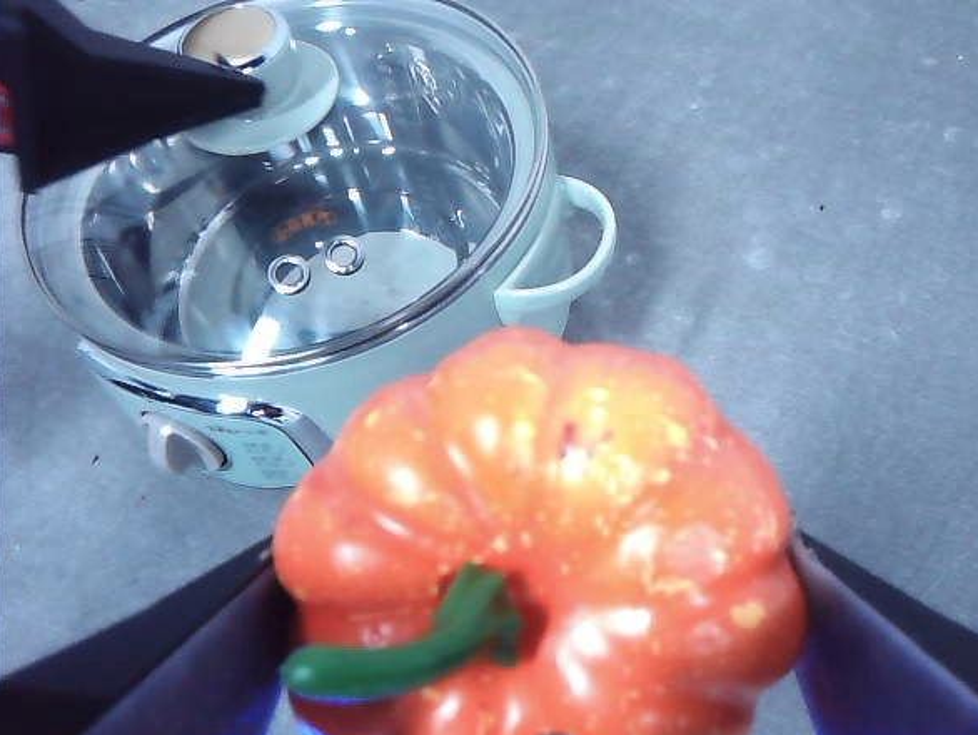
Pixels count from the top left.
camera range to the pumpkin @ [546, 585]: 10.1 cm
